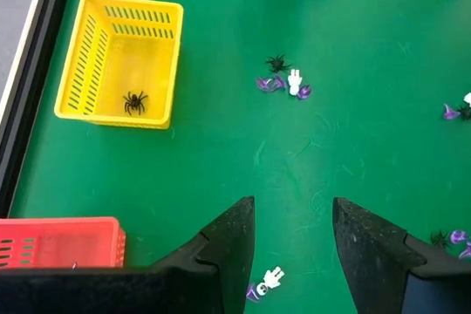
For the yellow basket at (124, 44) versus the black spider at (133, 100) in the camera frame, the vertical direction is up.
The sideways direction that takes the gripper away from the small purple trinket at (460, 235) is left.
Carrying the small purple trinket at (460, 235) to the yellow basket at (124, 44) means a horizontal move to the left in the frame.
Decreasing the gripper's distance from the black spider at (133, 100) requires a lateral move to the left.
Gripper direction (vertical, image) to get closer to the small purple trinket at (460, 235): down.
